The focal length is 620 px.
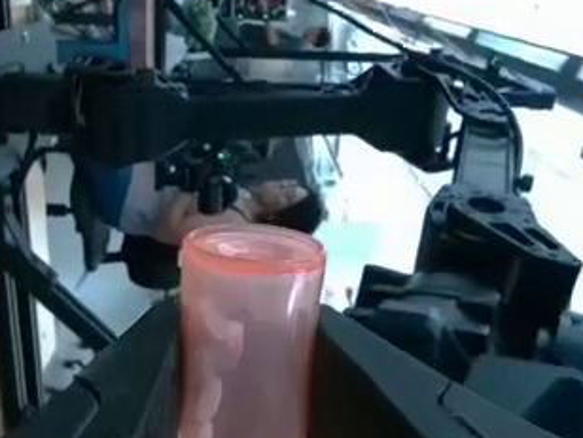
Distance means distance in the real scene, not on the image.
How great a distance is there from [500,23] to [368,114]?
13.788ft

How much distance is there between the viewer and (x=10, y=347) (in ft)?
1.88

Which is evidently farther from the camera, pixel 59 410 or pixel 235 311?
pixel 235 311

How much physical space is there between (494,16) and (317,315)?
475.4 cm

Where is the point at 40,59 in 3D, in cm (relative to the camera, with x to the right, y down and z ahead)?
(-25.2, -16.0, 58.7)

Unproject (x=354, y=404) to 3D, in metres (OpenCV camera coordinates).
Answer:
(0.008, 0.024, 0.081)

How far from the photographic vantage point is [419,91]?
0.53 m

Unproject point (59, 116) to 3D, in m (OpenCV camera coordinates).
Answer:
(-0.198, -0.088, 0.502)

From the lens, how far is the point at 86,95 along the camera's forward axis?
1.623ft

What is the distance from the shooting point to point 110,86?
48.0 centimetres

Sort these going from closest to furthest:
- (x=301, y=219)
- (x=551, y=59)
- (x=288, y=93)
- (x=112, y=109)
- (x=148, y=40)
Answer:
1. (x=112, y=109)
2. (x=288, y=93)
3. (x=301, y=219)
4. (x=148, y=40)
5. (x=551, y=59)

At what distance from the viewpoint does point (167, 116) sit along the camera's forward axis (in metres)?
0.50

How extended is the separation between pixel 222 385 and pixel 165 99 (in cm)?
43.0

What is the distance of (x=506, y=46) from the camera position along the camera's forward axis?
3367 mm

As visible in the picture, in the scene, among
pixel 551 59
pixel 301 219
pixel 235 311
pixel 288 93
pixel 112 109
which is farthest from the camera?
pixel 551 59

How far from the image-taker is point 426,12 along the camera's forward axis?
5.02m

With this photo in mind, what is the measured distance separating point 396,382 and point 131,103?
444mm

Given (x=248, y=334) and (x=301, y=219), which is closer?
(x=248, y=334)

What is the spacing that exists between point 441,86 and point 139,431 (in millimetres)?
498

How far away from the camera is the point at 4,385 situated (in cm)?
58.8

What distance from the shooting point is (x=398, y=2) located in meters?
5.35

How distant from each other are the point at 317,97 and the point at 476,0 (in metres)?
4.51

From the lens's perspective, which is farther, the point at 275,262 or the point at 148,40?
the point at 148,40
